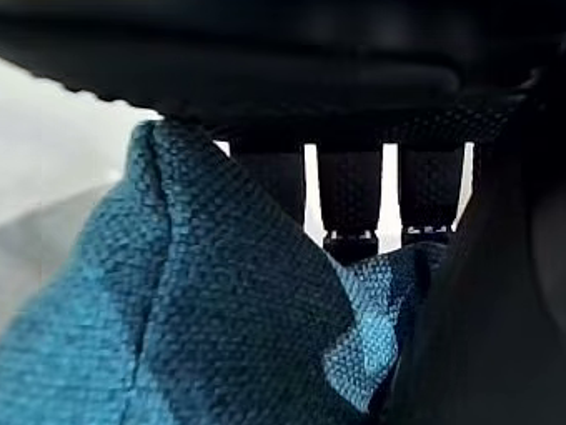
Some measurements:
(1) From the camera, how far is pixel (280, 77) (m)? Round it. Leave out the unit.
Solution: 0.07
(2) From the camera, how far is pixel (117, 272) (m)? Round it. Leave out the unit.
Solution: 0.08
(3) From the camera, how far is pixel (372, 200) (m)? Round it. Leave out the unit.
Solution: 0.13
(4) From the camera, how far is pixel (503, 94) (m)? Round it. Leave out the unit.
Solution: 0.07
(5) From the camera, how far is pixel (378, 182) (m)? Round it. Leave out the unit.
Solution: 0.13
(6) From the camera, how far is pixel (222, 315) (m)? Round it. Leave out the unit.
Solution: 0.08
